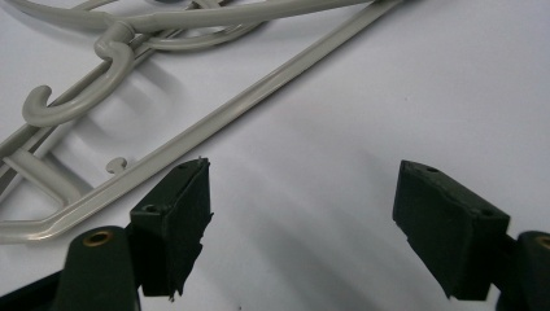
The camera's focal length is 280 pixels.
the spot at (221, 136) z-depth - 0.16 meters
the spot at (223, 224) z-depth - 0.13 meters
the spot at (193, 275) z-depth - 0.13 meters
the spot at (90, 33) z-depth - 0.22 meters
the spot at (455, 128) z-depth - 0.15 meters
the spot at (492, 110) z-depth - 0.15 meters
